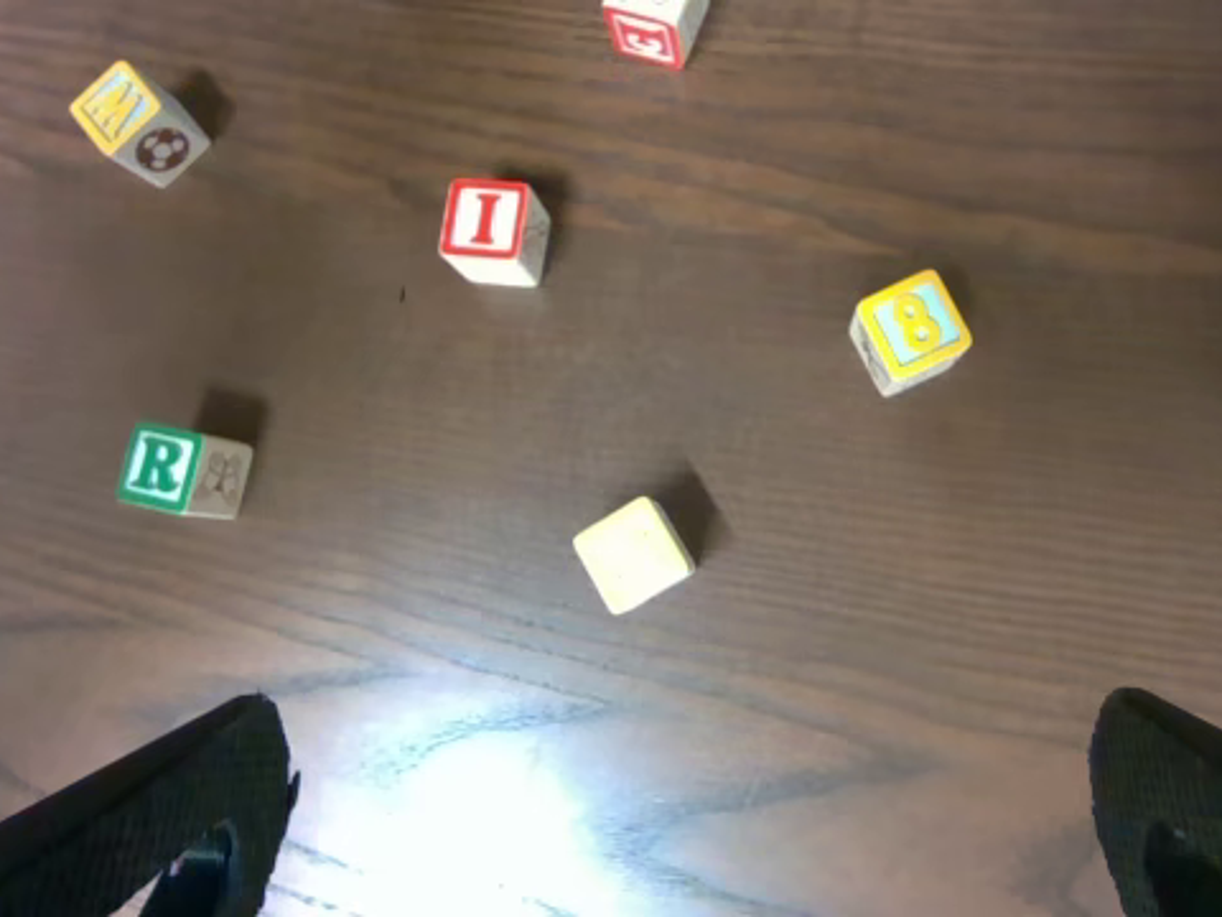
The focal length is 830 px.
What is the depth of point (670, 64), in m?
0.328
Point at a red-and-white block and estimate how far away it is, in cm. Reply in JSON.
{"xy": [495, 225], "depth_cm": 29.7}
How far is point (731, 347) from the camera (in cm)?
31.2
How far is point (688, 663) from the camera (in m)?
0.299
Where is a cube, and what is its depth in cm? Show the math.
Pixel: (184, 480)
Endpoints: (176, 512), (194, 430)
Size in pixels = √((194 - 176)² + (512 - 430)²) = 84 px
Actual size ≈ 3.0 cm
Distance = focal length · actual size / size in pixels = 830 · 3.0 / 84 = 29.6 cm
